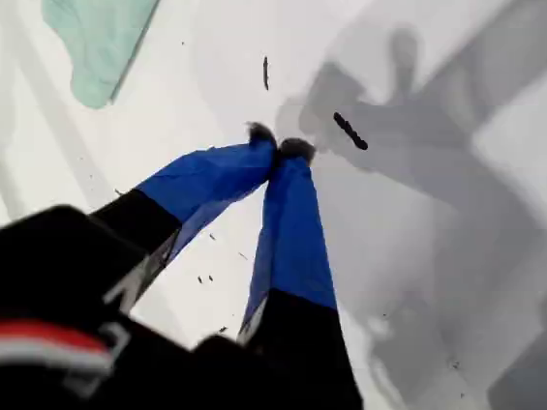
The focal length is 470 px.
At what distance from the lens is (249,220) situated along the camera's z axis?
21.6cm

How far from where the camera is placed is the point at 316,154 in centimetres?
17.7

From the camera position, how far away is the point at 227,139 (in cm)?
21.0

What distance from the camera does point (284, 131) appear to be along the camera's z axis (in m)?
0.186
